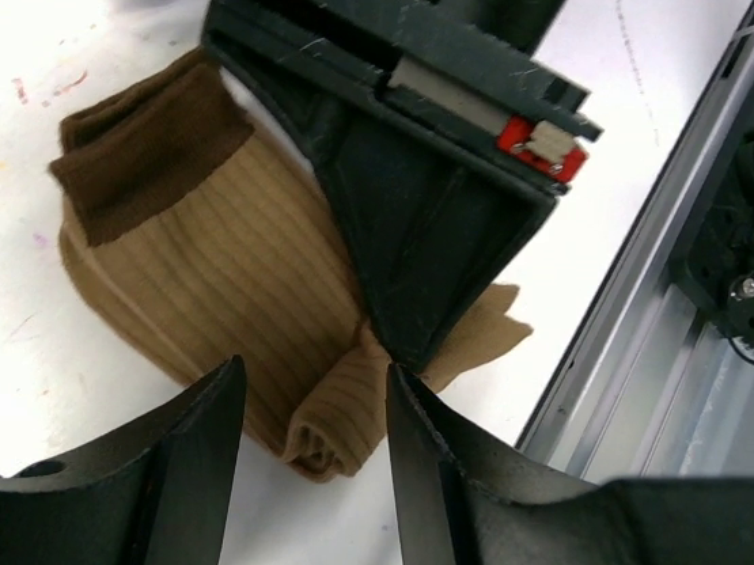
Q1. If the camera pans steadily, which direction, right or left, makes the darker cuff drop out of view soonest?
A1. right

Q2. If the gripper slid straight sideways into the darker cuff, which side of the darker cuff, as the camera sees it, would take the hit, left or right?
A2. right

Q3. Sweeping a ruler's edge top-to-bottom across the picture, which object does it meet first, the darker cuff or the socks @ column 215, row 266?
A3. the darker cuff

